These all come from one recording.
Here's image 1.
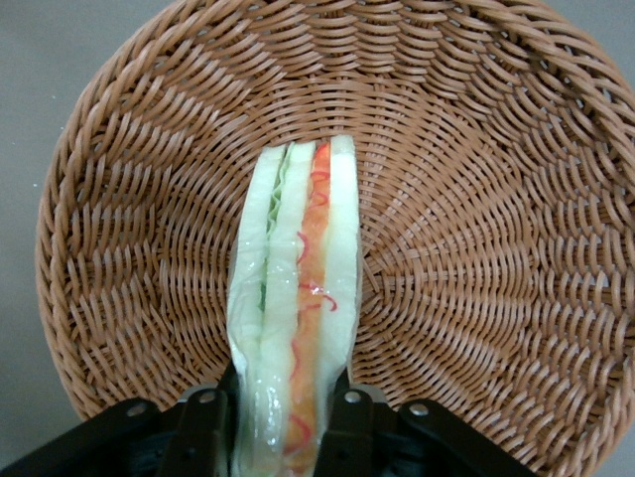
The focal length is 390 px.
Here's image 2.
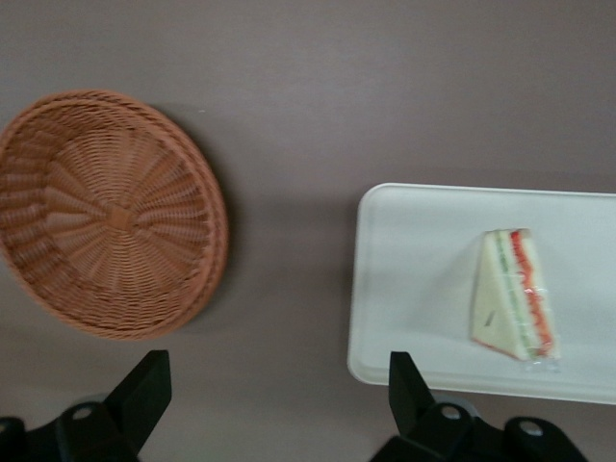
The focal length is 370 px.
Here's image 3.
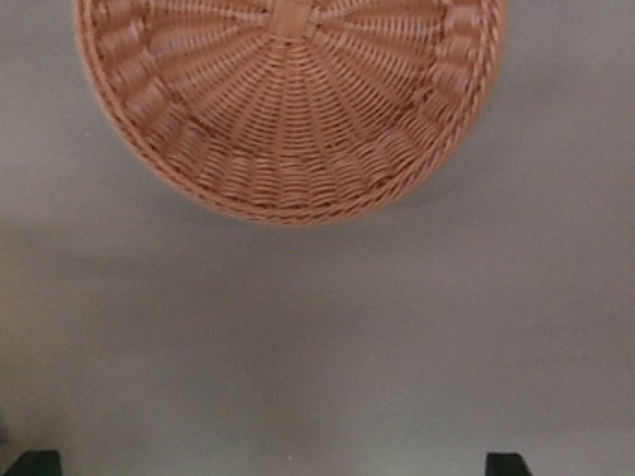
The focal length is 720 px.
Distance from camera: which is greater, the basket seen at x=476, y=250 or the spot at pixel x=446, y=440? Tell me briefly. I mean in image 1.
The basket seen at x=476, y=250 is deeper.
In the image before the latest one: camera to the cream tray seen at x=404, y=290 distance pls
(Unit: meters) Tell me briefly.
Somewhere near 0.465 metres.
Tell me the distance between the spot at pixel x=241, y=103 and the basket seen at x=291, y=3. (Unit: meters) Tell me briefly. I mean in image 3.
I'd say 0.084 metres.
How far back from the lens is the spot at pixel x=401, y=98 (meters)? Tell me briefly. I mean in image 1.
About 0.199 metres from the camera.
